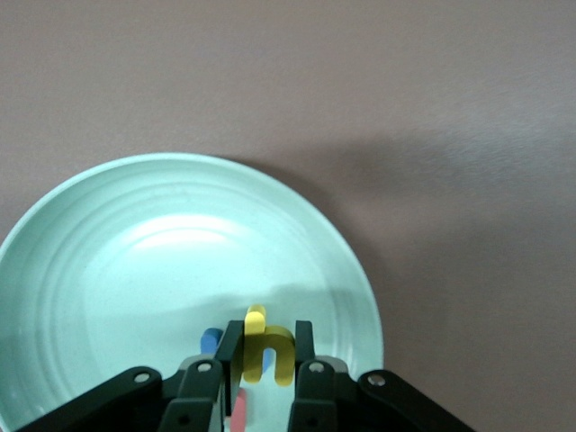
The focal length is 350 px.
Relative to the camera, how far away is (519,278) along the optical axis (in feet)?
0.62

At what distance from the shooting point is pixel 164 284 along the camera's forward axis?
0.627ft

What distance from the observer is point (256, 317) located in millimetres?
145

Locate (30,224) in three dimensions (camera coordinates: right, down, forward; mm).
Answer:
(-124, 2, 165)

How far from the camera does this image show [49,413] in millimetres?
93

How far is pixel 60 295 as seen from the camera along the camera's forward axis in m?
0.19

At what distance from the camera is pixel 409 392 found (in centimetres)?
10.4

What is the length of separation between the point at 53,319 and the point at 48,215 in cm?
6.2

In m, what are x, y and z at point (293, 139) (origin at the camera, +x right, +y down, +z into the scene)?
(0.002, -0.042, 0.184)

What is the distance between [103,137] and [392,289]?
0.582 ft

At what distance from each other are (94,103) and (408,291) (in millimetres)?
197

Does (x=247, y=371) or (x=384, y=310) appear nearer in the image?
(x=247, y=371)

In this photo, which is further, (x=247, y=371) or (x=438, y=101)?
(x=438, y=101)

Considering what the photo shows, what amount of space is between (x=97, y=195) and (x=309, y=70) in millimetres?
124

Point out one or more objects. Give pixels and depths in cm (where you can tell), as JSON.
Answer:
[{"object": "blue letter", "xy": [210, 338], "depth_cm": 18.6}, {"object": "green plate", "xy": [135, 270], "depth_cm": 19.0}, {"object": "red letter", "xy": [238, 409]}]

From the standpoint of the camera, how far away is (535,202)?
0.18m

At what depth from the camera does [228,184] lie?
17.1 cm
